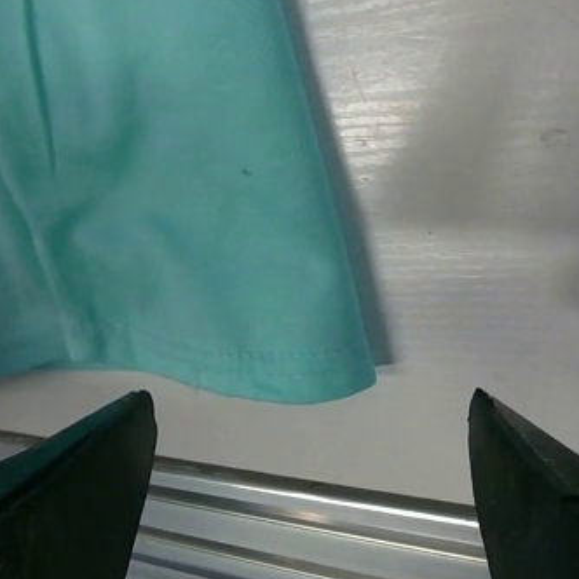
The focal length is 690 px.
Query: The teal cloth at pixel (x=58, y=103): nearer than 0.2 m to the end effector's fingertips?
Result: yes
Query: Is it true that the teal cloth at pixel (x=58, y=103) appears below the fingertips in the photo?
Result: no
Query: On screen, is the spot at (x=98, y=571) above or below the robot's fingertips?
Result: below
